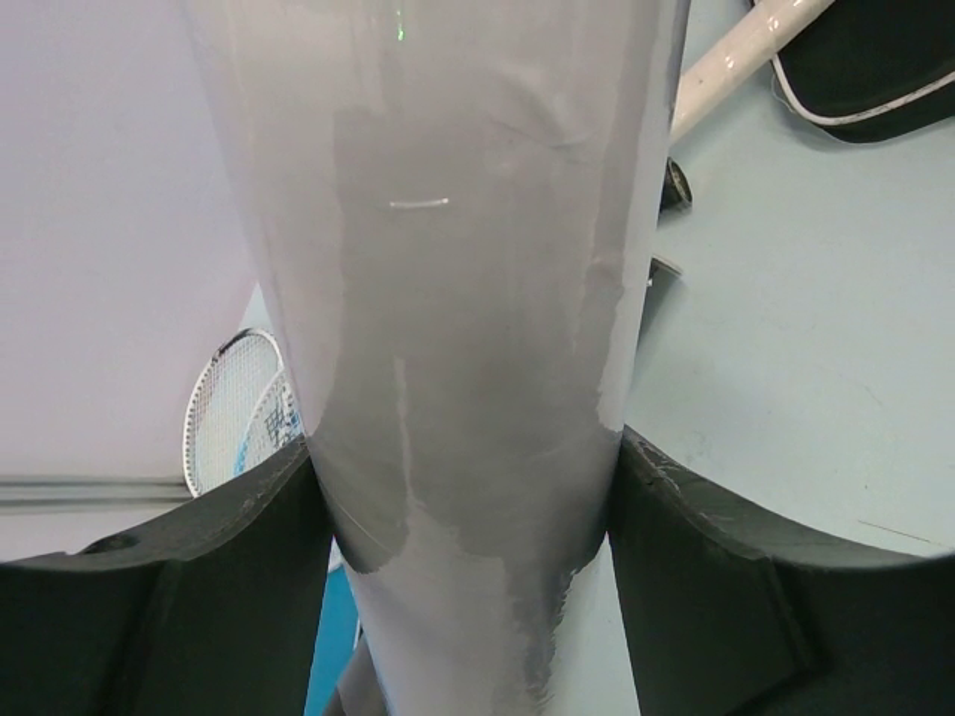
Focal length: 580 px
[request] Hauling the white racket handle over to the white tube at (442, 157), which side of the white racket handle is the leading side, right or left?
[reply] left
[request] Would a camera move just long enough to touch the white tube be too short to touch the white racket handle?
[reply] yes
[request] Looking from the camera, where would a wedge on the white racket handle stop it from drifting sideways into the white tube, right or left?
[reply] left
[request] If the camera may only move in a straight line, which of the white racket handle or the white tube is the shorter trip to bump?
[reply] the white tube
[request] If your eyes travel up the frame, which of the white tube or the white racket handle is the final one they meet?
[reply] the white racket handle
